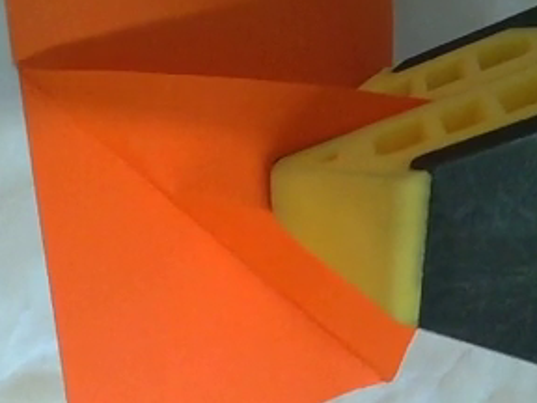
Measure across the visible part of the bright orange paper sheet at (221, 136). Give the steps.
Real span ≈ 6.7 cm
Endpoints: (31, 153), (364, 124)
Span in pixels = √((364 − 31)² + (153 − 124)²) = 334 px
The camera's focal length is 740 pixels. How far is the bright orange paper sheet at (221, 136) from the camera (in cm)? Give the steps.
Depth = focal length × real span ÷ span in pixels = 740 × 6.7 ÷ 334 = 14.8 cm
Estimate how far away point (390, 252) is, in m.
0.14
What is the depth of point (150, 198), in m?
0.17
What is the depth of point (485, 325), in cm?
14.2
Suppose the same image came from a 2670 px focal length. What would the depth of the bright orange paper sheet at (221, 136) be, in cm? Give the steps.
Depth = focal length × real span ÷ span in pixels = 2670 × 6.7 ÷ 334 = 53.6 cm
